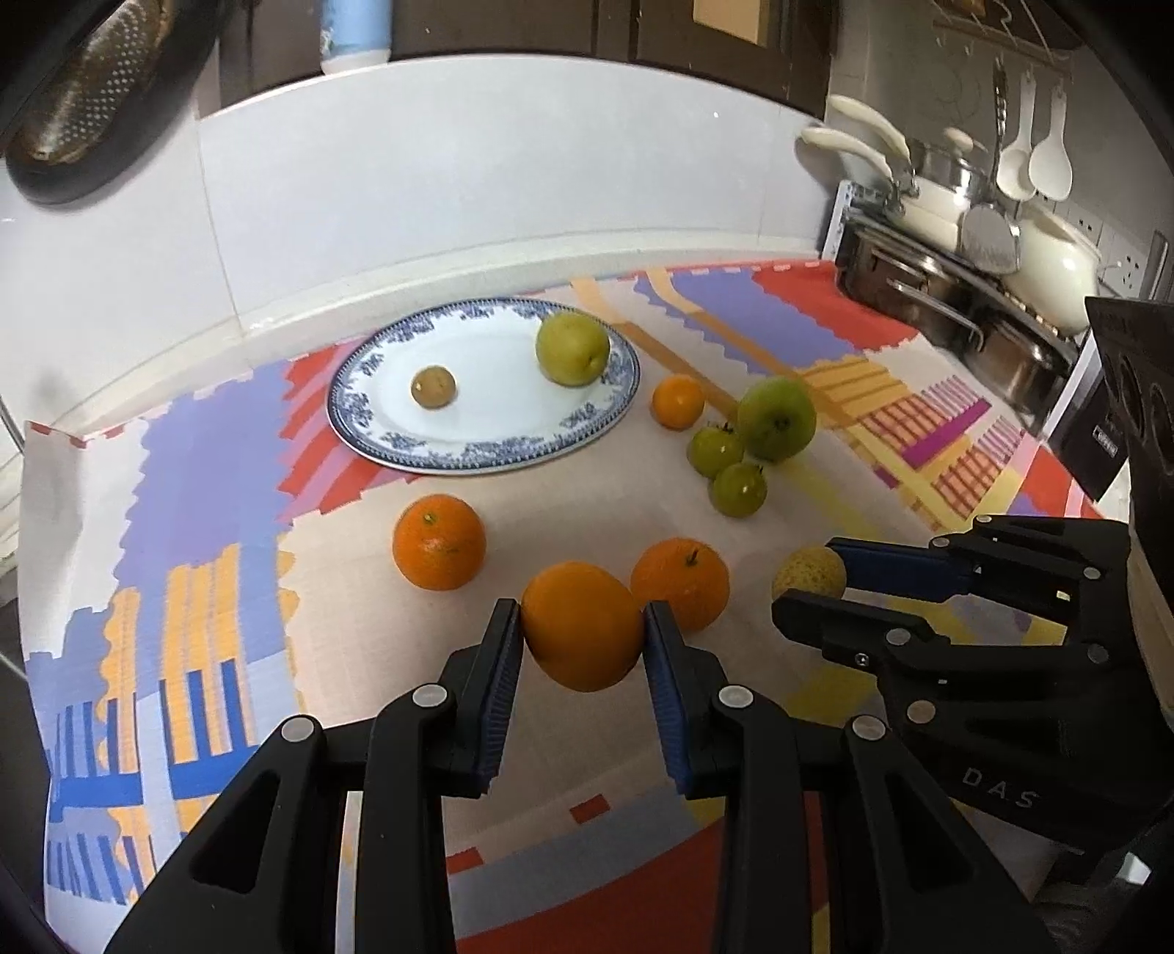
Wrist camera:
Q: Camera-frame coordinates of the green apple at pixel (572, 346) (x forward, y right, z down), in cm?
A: 27.3, -0.6, -9.6
